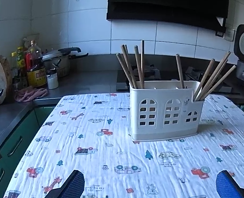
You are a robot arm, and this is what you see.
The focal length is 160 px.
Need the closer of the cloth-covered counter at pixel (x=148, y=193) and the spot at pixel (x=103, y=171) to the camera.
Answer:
It looks like the cloth-covered counter at pixel (x=148, y=193) is nearer.
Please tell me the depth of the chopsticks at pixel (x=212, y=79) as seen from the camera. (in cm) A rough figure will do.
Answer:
33 centimetres, roughly.
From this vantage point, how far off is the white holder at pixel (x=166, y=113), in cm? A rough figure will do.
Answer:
Roughly 39 centimetres.
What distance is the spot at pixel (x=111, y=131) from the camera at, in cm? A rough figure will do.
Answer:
About 46 centimetres from the camera.
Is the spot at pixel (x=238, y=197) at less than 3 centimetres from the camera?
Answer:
no
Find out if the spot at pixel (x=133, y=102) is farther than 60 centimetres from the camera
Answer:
no
